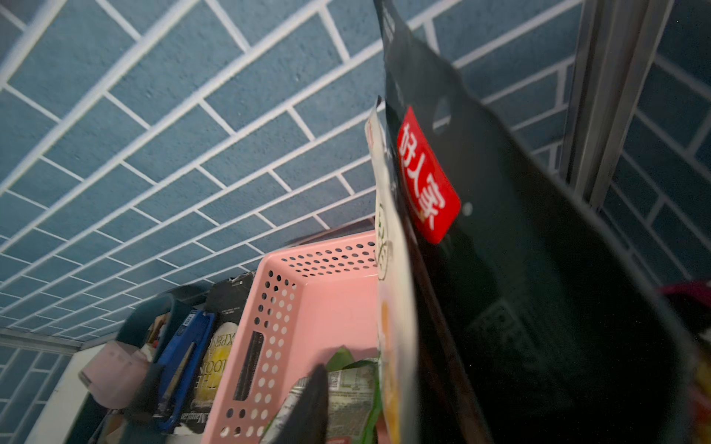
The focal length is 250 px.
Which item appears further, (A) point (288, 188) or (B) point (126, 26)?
(A) point (288, 188)

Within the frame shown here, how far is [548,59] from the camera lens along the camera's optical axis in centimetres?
20.0

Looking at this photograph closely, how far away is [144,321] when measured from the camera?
501mm

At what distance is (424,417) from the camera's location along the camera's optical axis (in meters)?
0.063

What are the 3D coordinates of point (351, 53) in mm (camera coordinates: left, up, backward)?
(6, 127, -191)

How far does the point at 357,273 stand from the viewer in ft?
1.153

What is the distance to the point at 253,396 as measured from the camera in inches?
11.43

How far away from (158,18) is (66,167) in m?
0.211

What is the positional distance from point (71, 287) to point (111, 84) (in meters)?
0.494

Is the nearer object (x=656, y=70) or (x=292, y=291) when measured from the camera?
(x=656, y=70)

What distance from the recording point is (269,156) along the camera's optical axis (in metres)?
0.262

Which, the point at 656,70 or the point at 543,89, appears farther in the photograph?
the point at 543,89

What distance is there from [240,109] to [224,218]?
0.531 ft

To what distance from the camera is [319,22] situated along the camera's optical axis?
176 mm

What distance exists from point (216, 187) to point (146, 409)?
30.1 centimetres

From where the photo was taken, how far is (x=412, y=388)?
6.4cm

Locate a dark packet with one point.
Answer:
[518, 269]

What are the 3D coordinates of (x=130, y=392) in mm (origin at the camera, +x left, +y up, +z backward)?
(361, -238, -393)
